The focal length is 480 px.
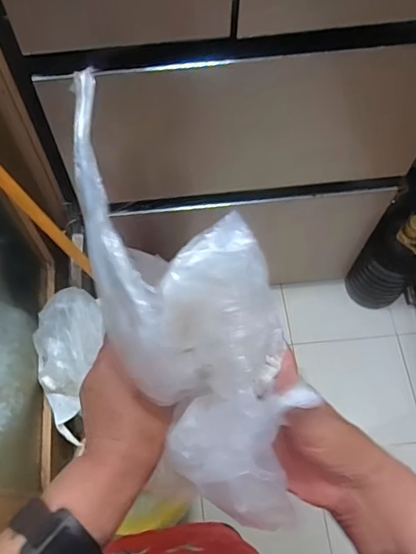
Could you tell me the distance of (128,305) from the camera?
285mm

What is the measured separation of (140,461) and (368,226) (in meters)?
0.994

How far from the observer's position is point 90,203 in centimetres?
29.7

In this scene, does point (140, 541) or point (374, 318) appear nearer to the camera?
point (140, 541)

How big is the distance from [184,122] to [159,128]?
0.217 feet

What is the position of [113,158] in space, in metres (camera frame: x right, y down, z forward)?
(-0.239, -0.299, 1.222)

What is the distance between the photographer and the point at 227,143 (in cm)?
117.2

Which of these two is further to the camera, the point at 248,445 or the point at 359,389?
the point at 359,389

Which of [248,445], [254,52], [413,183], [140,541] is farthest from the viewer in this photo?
[413,183]

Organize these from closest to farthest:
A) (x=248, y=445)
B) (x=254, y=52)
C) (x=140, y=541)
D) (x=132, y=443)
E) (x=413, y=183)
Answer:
1. (x=248, y=445)
2. (x=132, y=443)
3. (x=140, y=541)
4. (x=254, y=52)
5. (x=413, y=183)

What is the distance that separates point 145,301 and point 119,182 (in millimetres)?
1010

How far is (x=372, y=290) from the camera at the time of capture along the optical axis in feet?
4.315

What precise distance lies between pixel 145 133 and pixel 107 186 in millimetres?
163

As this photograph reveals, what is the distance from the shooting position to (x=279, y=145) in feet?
3.681

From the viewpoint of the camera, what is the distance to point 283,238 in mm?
1233

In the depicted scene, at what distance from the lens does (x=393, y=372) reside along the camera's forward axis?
131.7cm

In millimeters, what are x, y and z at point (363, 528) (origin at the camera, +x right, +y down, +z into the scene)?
(102, 165, 305)

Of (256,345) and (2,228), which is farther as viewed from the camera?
(2,228)

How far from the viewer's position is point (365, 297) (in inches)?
52.42

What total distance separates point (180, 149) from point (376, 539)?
1046mm

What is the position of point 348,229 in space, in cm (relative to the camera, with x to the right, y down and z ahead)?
(33.8, -11.2, 118.6)

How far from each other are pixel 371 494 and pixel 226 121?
990 millimetres

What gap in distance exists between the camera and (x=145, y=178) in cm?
124.9
